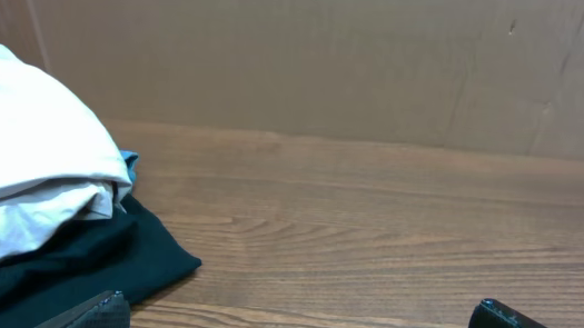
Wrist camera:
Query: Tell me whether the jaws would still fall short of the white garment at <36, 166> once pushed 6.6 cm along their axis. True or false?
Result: True
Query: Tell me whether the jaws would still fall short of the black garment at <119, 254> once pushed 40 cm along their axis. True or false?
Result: False
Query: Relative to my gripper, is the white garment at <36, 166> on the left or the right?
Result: Left
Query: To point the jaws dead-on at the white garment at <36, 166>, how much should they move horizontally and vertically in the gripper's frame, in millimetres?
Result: 179 mm to the left, then 23 mm down
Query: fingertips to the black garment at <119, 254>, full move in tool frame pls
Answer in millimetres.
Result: 149 mm to the left, then 107 mm down, then 166 mm forward
